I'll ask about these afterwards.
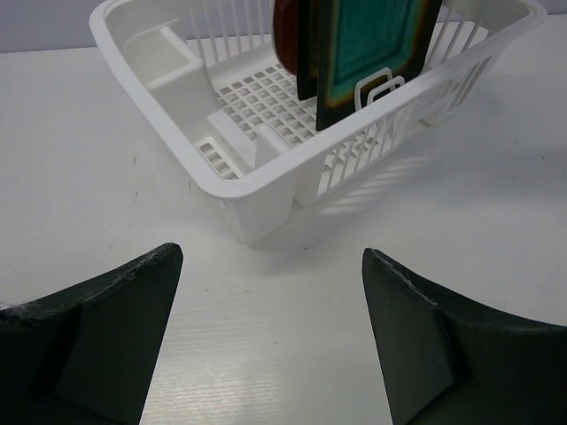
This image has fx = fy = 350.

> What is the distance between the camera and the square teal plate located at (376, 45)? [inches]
Its depth is about 17.0 in.
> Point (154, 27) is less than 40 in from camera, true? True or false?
True
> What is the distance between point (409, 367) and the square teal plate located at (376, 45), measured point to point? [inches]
Straight line: 17.0 in.
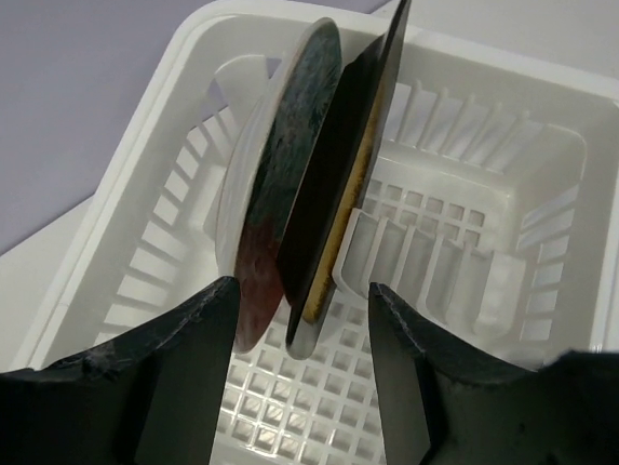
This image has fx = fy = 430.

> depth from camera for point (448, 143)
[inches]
I'd estimate 14.2 in.
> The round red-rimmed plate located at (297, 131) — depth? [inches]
8.1 in or so.
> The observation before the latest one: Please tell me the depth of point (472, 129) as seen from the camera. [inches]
Maybe 18.8 in.
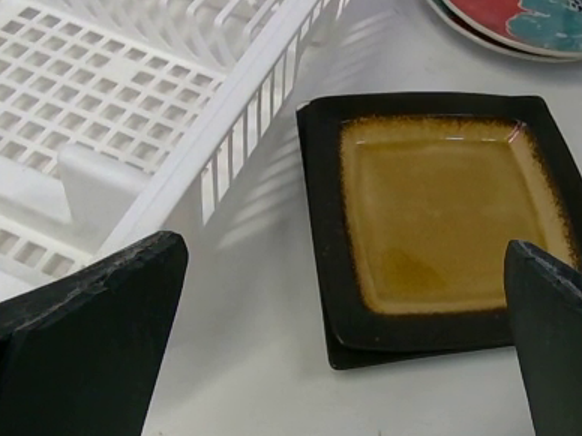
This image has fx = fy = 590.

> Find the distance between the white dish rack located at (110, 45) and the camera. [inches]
It's about 19.2 in away.
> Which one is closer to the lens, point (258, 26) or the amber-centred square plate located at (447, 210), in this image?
The amber-centred square plate located at (447, 210), I think.
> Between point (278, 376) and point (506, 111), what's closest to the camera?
Point (278, 376), it seems.
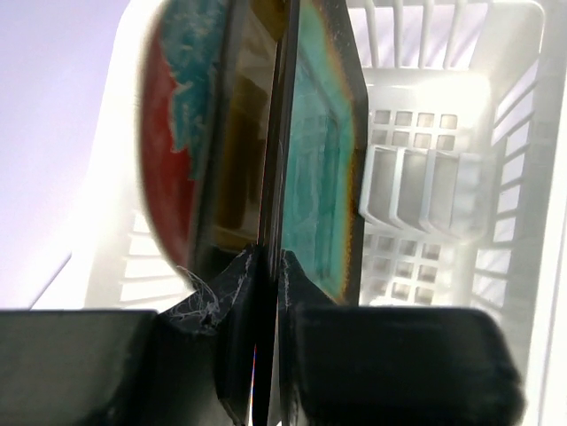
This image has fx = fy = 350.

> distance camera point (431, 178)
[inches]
That's 10.8 in.
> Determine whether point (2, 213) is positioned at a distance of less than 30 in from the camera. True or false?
True
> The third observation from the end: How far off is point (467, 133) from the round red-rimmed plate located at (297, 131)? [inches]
roughly 7.8 in
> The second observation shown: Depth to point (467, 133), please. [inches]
Roughly 13.6 in.
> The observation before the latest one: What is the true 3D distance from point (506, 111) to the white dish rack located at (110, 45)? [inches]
Roughly 12.7 in in a straight line.
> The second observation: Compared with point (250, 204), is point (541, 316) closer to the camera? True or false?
False
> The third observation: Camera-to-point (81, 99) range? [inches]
17.8 in.
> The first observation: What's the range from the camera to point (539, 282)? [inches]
Roughly 14.2 in from the viewpoint.
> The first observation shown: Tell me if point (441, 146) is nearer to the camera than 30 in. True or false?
True
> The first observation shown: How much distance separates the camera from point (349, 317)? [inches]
About 13.5 in from the camera.
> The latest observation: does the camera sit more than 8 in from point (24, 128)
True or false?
True
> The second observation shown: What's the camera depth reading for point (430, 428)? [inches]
That's 2.5 in.
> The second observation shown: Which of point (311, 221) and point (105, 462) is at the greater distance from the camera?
The more distant is point (311, 221).
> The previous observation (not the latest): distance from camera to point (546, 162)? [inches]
I'd say 16.6 in.
